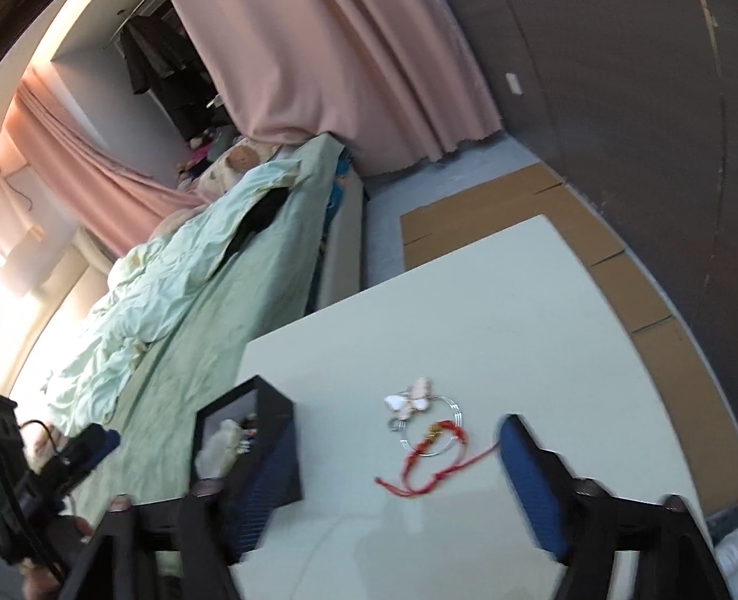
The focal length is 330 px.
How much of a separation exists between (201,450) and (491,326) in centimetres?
31.5

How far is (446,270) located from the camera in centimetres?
35.6

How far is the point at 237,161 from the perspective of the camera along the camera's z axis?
66.45 inches

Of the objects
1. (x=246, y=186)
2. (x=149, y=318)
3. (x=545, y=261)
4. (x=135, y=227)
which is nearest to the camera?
(x=545, y=261)

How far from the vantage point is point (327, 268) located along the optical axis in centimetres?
89.1

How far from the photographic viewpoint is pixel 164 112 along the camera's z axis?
205.5cm

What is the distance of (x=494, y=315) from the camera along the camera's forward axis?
28.1 centimetres

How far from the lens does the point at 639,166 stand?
0.508 meters

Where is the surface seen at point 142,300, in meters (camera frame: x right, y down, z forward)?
(-0.765, -0.020, 0.941)

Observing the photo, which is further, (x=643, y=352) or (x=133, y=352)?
(x=133, y=352)

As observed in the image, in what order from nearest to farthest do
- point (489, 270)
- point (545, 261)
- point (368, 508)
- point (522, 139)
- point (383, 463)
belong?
1. point (368, 508)
2. point (383, 463)
3. point (545, 261)
4. point (489, 270)
5. point (522, 139)

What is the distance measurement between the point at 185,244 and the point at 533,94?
1.425 meters

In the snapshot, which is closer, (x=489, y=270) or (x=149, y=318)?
(x=489, y=270)

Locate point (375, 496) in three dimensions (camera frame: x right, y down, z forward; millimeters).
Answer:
(3, 149, 224)

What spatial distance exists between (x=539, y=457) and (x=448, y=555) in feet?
0.501

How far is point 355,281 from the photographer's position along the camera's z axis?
3.353 feet

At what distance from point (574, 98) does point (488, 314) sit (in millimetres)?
804

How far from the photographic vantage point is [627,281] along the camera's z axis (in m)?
0.657

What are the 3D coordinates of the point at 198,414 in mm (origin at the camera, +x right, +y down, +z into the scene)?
(-193, 122, 322)

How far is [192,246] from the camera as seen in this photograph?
1173 mm

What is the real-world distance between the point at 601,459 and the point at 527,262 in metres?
0.200

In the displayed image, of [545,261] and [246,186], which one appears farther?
[246,186]

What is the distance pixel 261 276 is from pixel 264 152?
4.331ft
